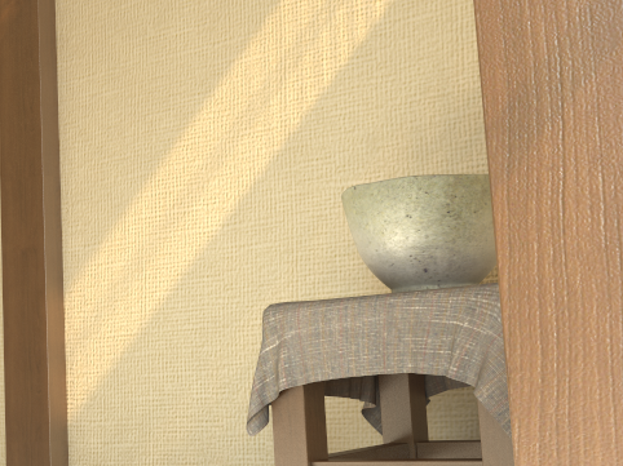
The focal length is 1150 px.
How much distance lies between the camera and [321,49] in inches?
120

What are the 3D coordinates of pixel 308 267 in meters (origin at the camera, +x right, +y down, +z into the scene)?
(-0.01, 0.09, 3.02)

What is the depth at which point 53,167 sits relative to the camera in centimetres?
351

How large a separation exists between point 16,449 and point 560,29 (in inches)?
127

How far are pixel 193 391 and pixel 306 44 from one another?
3.31ft

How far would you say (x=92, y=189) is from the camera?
136 inches

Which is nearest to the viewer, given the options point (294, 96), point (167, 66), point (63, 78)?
point (294, 96)

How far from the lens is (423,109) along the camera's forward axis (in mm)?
2870

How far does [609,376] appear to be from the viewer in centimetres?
44

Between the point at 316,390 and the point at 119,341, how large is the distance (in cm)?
122

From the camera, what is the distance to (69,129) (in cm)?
352

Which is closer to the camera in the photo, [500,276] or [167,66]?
[500,276]

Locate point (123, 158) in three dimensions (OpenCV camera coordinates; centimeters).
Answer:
(-56, -22, 340)

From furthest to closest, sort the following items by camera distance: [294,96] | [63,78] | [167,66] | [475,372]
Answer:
[63,78], [167,66], [294,96], [475,372]

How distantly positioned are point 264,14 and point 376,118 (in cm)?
48

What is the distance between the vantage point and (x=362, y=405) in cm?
291

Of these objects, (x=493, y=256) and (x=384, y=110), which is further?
(x=384, y=110)

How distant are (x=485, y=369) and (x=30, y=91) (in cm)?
204

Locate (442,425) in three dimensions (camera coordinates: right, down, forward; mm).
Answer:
(314, 461, 2789)

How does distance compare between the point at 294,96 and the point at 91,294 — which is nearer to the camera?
the point at 294,96

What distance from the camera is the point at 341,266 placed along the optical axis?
2.97 metres

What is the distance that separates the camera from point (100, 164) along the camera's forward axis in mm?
3445

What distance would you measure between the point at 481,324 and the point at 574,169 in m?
1.60
